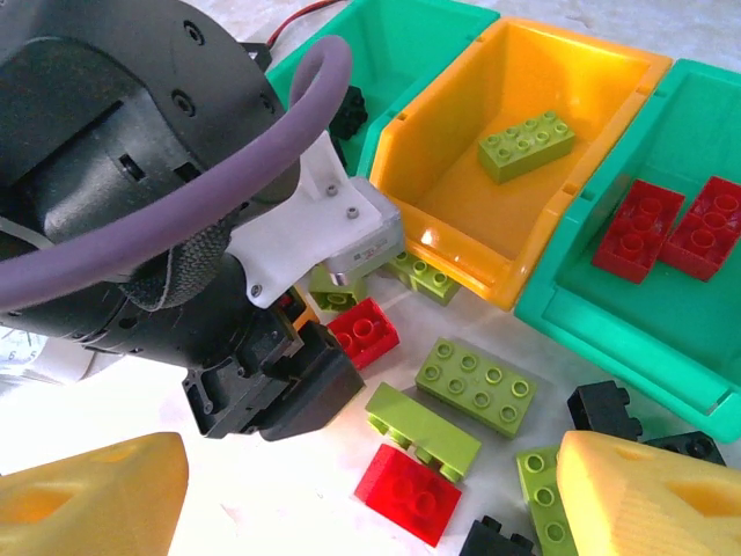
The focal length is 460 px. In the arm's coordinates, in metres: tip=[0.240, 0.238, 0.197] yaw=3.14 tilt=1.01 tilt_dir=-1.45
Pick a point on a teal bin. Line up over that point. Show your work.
Teal bin: at (680, 358)
Going straight down, the gripper lands at: (436, 517)
Gap right in the picture ≈ 0.128 m
Gap up in the picture ≈ 0.066 m
Picture right, in the arm's axes = (cos(yaw), sin(yaw)) = (cos(3.14), sin(3.14)) = (-1.000, 0.002)
Picture up, in the arm's axes = (-sin(yaw), cos(yaw)) = (-0.002, -1.000)
Move = gap right * picture right + gap up * picture up = 0.128 * (-1.000, 0.002) + 0.066 * (-0.002, -1.000) = (-0.128, -0.066) m
Target = tip + move = (0.240, 0.238) + (-0.128, -0.066) = (0.112, 0.172) m
Distance to move = sqrt((-0.128)^2 + (-0.066)^2) = 0.144 m
Already lined up (within 0.02 m)? 0.144 >= 0.02, so no
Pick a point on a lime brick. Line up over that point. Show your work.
Lime brick: at (477, 385)
Going straight down, the gripper lands at: (436, 517)
Gap right in the picture ≈ 0.029 m
Gap up in the picture ≈ 0.068 m
Picture right, in the arm's axes = (cos(yaw), sin(yaw)) = (cos(3.14), sin(3.14)) = (-1.000, 0.002)
Picture up, in the arm's axes = (-sin(yaw), cos(yaw)) = (-0.002, -1.000)
Move = gap right * picture right + gap up * picture up = 0.029 * (-1.000, 0.002) + 0.068 * (-0.002, -1.000) = (-0.029, -0.068) m
Target = tip + move = (0.240, 0.238) + (-0.029, -0.068) = (0.211, 0.170) m
Distance to move = sqrt((-0.029)^2 + (-0.068)^2) = 0.074 m
Already lined up (within 0.02 m)? 0.074 >= 0.02, so no
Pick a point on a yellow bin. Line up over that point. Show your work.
Yellow bin: at (482, 231)
Going straight down, the gripper lands at: (436, 517)
Gap right in the picture ≈ 0.047 m
Gap up in the picture ≈ 0.185 m
Picture right, in the arm's axes = (cos(yaw), sin(yaw)) = (cos(3.14), sin(3.14)) = (-1.000, 0.002)
Picture up, in the arm's axes = (-sin(yaw), cos(yaw)) = (-0.002, -1.000)
Move = gap right * picture right + gap up * picture up = 0.047 * (-1.000, 0.002) + 0.185 * (-0.002, -1.000) = (-0.047, -0.185) m
Target = tip + move = (0.240, 0.238) + (-0.047, -0.185) = (0.193, 0.053) m
Distance to move = sqrt((-0.047)^2 + (-0.185)^2) = 0.191 m
Already lined up (within 0.02 m)? 0.191 >= 0.02, so no
